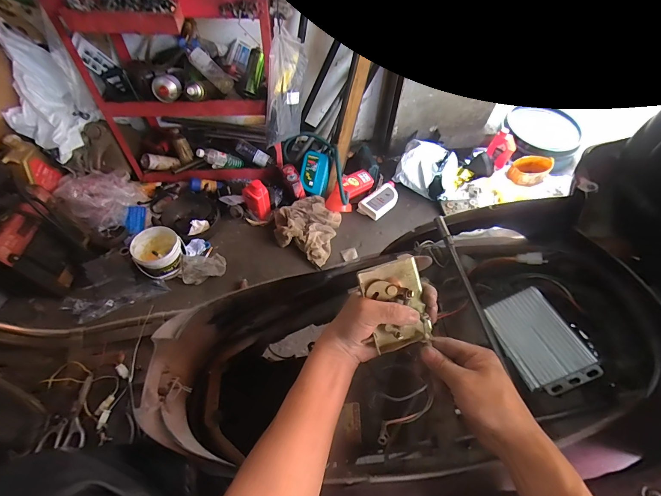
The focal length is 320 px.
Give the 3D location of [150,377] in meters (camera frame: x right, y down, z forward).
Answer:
(-0.254, 0.182, 0.442)

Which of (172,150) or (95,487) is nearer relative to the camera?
(95,487)

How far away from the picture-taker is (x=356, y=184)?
4.929 ft

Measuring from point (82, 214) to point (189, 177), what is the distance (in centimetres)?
41.9

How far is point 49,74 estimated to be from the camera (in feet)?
3.574

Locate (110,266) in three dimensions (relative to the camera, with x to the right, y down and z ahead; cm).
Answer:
(-81.8, 6.7, 116.9)

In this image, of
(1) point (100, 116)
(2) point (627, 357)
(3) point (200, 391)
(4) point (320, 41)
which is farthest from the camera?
(4) point (320, 41)

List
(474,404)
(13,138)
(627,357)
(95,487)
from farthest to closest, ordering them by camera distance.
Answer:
(13,138)
(627,357)
(474,404)
(95,487)

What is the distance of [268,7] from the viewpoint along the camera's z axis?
3.208ft

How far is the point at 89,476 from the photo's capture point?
0.751ft

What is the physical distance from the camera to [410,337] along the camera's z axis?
1.224 feet

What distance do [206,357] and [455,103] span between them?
1.566 meters

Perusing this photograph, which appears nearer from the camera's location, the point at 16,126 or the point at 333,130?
the point at 16,126

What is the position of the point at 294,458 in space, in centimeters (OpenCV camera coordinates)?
(-3.5, 20.7, 30.7)

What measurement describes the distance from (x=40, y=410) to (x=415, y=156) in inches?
61.95

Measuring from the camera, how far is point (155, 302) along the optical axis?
116.7 centimetres

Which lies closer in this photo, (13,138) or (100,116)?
(13,138)

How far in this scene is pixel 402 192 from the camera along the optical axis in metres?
1.568

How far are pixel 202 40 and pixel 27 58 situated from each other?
56.1 cm

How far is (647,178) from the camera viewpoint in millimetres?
335

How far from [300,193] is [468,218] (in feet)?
3.217

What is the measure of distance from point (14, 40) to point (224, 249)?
90.2cm

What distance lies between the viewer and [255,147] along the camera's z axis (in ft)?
4.724
